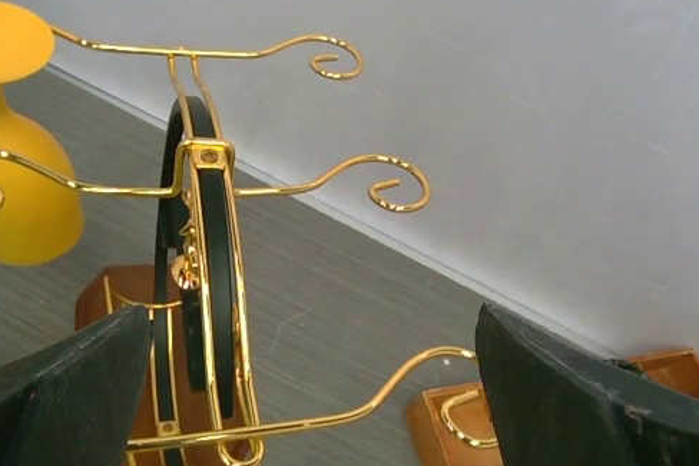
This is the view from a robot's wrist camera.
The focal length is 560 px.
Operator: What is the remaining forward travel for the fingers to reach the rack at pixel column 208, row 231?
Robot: 78 mm
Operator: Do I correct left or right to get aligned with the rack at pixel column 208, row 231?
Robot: left
